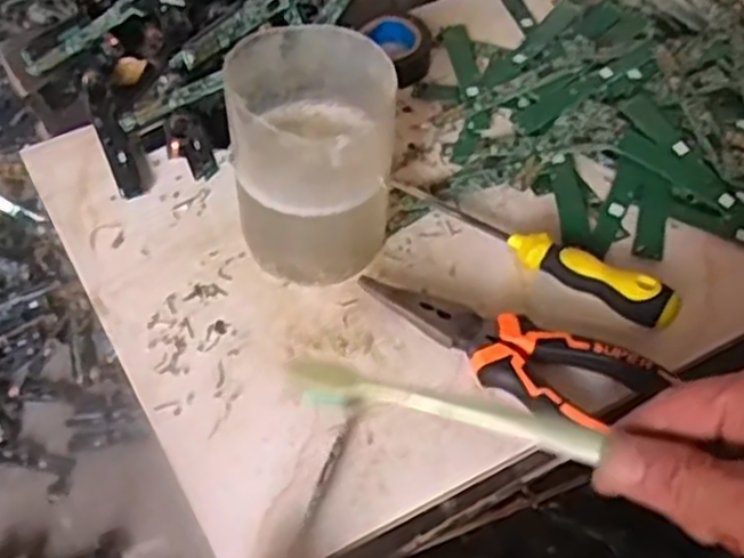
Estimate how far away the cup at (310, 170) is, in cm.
40.5
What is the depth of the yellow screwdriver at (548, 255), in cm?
42.3
